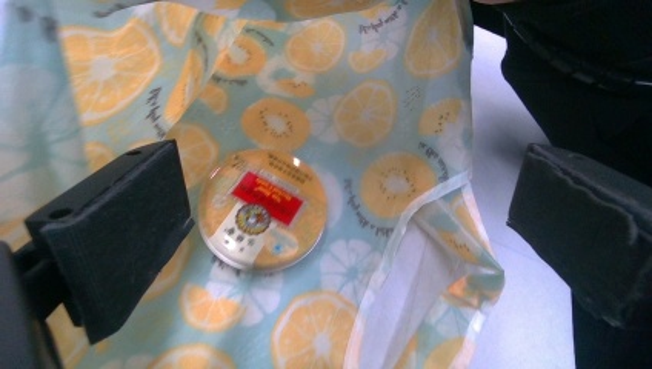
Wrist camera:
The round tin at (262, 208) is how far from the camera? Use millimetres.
181 mm

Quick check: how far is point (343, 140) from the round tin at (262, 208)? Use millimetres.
88 mm

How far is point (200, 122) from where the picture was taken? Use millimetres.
227 mm

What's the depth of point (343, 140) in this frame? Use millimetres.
240 mm

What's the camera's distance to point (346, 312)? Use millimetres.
187 mm

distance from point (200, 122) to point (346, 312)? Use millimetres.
155 mm

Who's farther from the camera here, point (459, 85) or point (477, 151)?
Point (477, 151)

